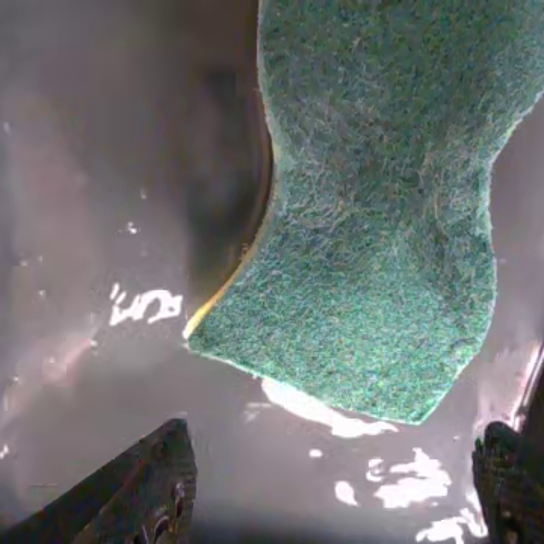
Q1. Is the dark green sponge inside 11 centimeters of the manipulator's finger tips? Return JSON.
A1. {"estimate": true}

